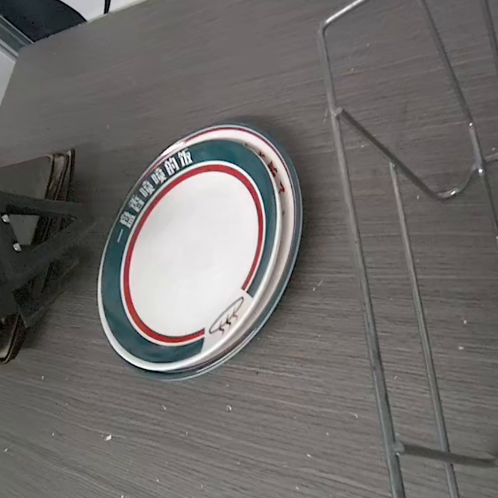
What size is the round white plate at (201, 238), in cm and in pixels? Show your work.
Actual size ≈ 19.4 cm
Edges: (135, 367), (269, 138)
Apparent size = √((269 - 135)² + (367 - 138)²) = 265 px
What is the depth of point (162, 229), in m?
0.435
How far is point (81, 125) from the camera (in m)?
0.589
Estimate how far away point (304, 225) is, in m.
0.371
